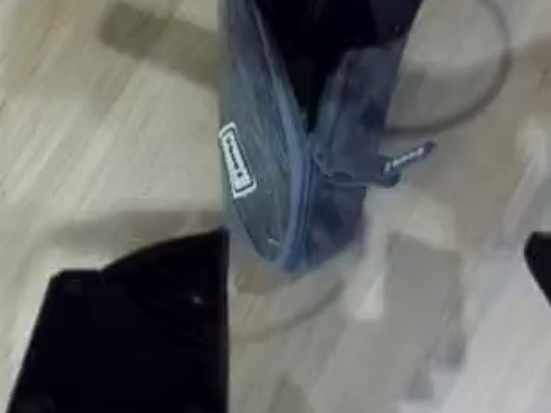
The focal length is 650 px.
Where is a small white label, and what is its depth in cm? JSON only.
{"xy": [243, 182], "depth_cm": 33.3}
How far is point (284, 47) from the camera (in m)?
0.310
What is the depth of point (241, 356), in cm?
36.8
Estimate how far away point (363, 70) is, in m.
0.312
